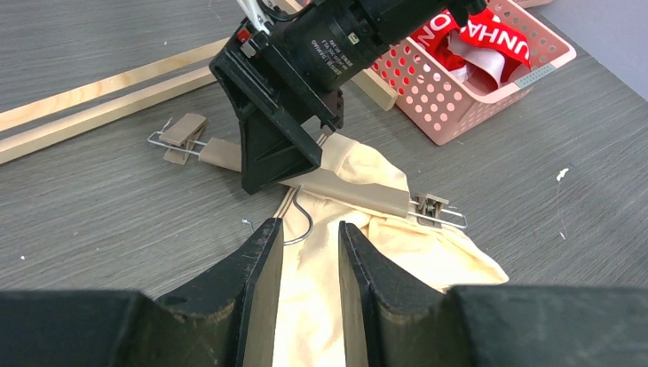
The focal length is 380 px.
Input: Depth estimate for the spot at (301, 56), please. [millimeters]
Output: 255 mm
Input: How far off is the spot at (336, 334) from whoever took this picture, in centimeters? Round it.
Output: 28 cm
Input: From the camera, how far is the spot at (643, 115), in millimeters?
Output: 581 mm
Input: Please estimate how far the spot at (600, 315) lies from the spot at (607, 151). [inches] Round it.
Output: 23 in
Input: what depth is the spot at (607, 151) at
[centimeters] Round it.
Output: 51 cm
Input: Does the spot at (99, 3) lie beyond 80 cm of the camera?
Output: no
